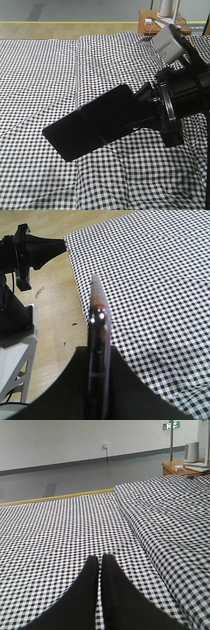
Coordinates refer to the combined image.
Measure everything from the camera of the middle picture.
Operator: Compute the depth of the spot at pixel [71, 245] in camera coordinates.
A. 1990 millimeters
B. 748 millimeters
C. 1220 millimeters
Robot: C
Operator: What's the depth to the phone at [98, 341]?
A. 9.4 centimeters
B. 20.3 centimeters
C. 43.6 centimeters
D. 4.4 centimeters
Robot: A
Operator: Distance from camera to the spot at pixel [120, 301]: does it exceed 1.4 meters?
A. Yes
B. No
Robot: B
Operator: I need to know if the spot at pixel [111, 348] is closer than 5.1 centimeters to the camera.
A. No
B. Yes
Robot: A
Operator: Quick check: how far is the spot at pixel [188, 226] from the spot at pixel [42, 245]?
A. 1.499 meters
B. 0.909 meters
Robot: B
